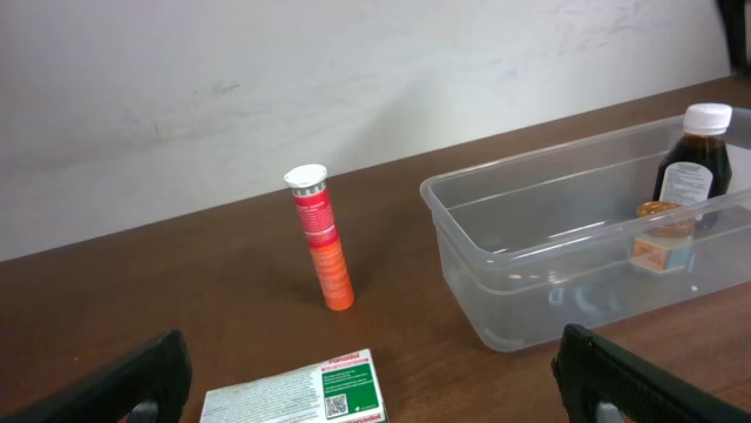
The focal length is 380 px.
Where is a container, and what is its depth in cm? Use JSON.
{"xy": [538, 225], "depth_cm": 38.6}
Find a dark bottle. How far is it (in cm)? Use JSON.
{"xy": [695, 174], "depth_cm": 34.5}
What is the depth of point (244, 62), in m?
0.541
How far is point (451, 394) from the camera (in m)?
0.267
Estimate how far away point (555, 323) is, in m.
0.278
